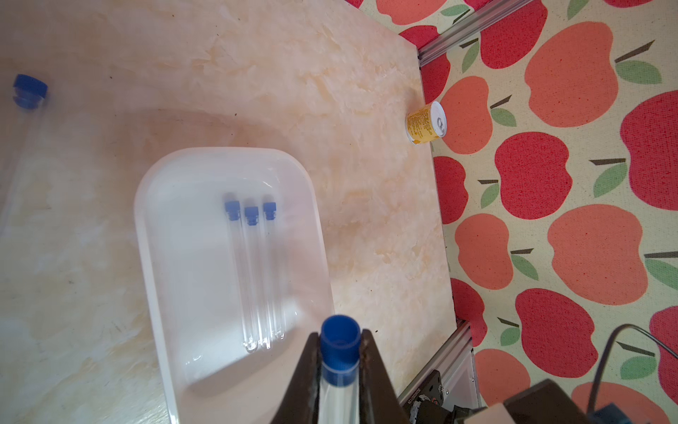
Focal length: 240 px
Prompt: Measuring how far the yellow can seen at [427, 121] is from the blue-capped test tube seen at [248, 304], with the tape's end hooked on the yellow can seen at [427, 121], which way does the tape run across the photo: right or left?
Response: left

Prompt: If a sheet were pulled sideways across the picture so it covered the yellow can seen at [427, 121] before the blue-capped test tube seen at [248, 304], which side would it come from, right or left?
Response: right

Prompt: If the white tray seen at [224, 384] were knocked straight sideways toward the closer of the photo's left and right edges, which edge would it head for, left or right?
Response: left

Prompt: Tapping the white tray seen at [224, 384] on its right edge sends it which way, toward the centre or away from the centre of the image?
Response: away from the centre

